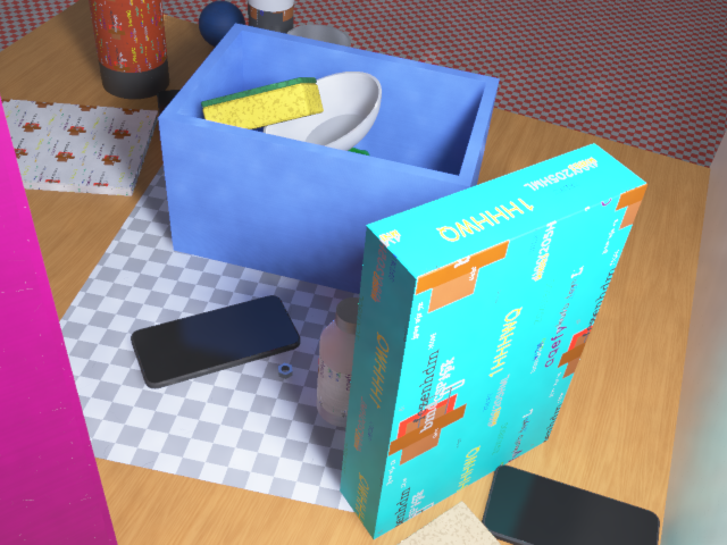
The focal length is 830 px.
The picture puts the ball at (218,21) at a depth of 117.3 cm.
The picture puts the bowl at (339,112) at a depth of 90.5 cm.
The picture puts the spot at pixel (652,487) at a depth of 73.5 cm.
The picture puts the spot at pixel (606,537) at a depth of 68.8 cm.
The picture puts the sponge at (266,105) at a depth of 81.3 cm.
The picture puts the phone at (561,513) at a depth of 70.1 cm.
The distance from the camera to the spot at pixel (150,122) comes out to 106.0 cm.
